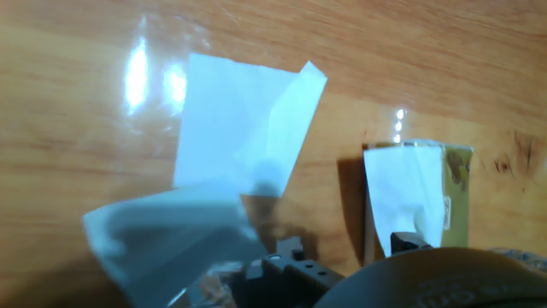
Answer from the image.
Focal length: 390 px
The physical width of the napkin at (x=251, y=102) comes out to 11.5 cm.
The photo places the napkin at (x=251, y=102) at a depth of 35.3 cm.
